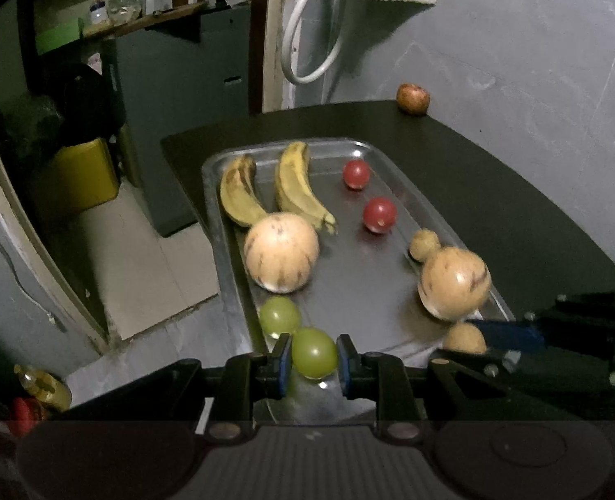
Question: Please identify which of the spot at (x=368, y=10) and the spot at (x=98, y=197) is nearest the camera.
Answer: The spot at (x=368, y=10).

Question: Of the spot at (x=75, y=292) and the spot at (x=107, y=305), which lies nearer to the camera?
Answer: The spot at (x=75, y=292).

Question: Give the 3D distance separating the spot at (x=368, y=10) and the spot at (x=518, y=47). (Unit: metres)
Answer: 0.346 m.

